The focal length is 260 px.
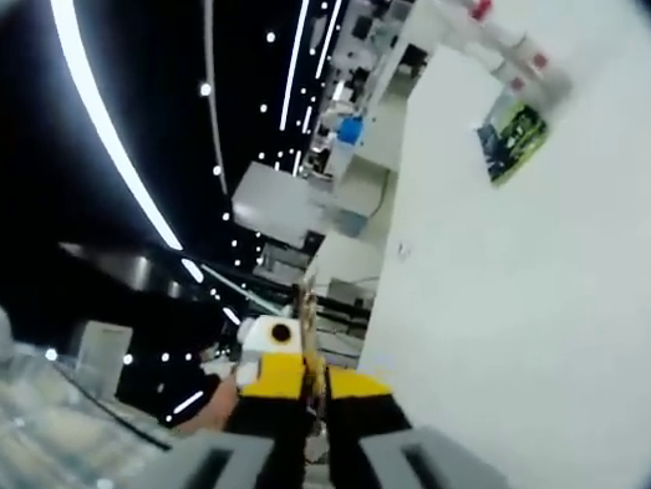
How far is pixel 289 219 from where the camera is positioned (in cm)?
461.9

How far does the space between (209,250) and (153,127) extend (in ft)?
9.943

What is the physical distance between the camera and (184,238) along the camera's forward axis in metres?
3.828

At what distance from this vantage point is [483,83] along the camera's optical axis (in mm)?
352

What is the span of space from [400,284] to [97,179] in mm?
2692

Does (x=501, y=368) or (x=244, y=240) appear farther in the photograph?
(x=244, y=240)

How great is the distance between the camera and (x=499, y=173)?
27.1 centimetres

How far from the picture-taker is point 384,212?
348.6 cm

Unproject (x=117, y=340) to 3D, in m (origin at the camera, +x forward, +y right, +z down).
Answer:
(2.048, -2.286, 1.042)

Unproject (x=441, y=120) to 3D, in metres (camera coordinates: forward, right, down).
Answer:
(0.535, 0.281, -0.302)

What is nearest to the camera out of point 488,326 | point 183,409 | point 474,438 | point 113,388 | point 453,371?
point 474,438

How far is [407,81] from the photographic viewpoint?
2584 millimetres

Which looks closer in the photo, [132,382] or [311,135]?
[132,382]

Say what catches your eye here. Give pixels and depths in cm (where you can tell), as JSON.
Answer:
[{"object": "green carton", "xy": [512, 139], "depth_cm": 25.2}, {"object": "white tabletop", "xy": [528, 331], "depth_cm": 16.5}, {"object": "red-capped white bottles", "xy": [504, 44]}]

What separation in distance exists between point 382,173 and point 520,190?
3716 mm

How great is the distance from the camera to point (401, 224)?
1.982 feet

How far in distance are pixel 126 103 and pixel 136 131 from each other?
1.212ft

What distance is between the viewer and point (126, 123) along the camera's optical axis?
70.46 inches
